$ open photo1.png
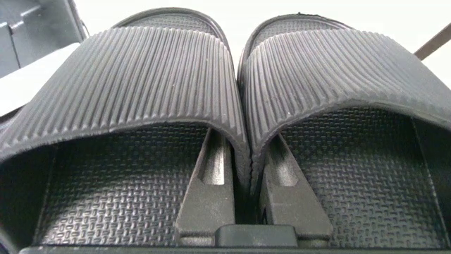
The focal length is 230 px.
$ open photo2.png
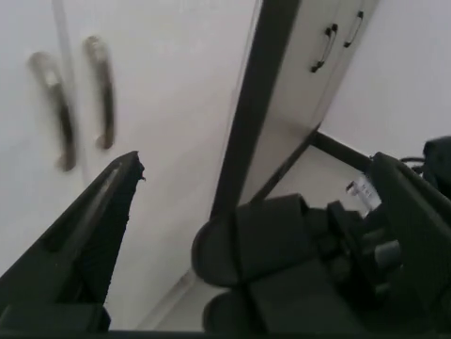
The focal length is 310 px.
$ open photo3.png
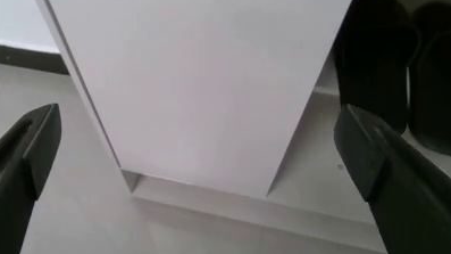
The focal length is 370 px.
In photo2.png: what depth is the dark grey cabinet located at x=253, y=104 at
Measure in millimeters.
534 mm

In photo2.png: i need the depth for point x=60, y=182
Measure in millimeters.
274 mm

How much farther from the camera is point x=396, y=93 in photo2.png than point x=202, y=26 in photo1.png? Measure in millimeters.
933 mm

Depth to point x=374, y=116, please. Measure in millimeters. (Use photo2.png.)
1153 mm

